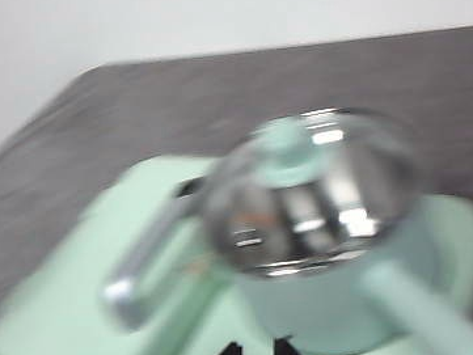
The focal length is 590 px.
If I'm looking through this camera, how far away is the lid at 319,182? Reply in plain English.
The camera sees the lid at 319,182 at a depth of 36.8 cm.
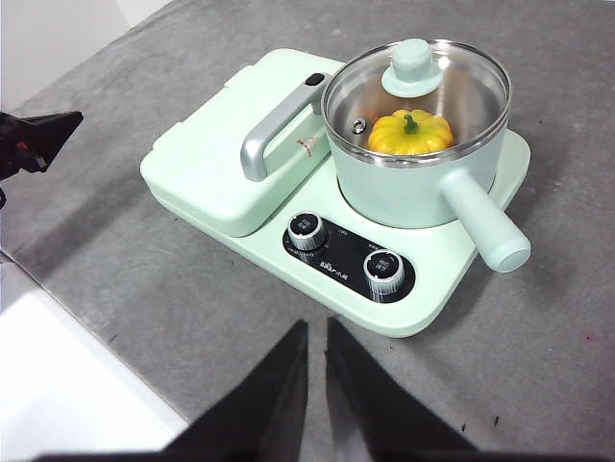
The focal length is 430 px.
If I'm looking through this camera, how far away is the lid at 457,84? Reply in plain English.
The camera sees the lid at 457,84 at a depth of 37.8 cm.
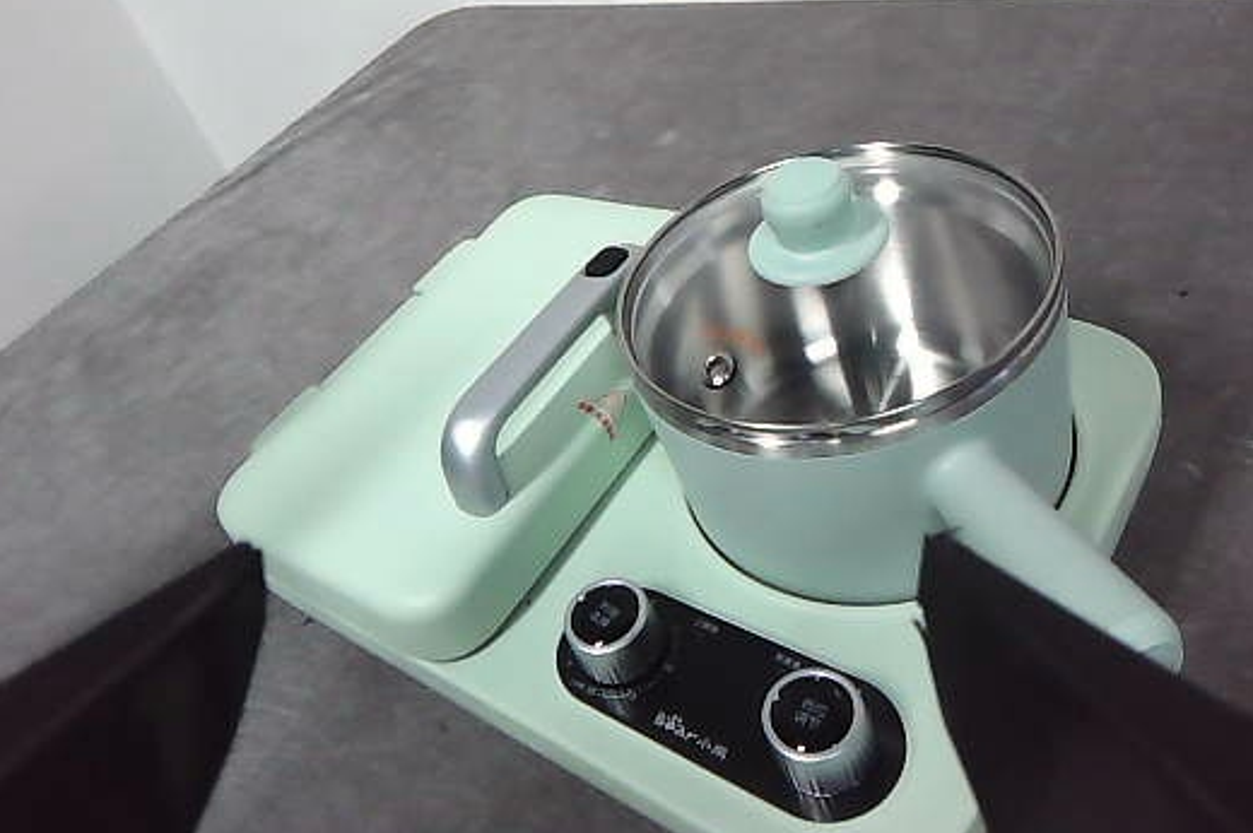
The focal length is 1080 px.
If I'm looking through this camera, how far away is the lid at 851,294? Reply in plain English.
The camera sees the lid at 851,294 at a depth of 36.6 cm.
